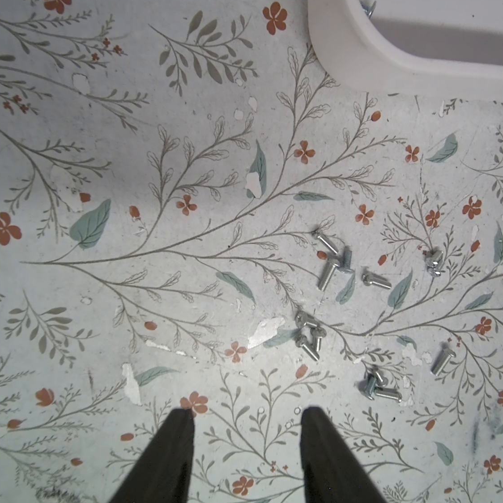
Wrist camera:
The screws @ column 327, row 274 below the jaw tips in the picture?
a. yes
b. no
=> b
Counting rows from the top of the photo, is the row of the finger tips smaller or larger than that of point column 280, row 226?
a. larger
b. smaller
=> a
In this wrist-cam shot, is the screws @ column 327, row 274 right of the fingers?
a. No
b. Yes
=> b
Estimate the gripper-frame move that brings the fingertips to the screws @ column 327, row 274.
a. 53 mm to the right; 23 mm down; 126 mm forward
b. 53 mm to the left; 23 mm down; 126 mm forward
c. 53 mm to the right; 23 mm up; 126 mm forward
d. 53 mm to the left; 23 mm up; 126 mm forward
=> a
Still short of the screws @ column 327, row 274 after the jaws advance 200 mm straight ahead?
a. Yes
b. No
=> b
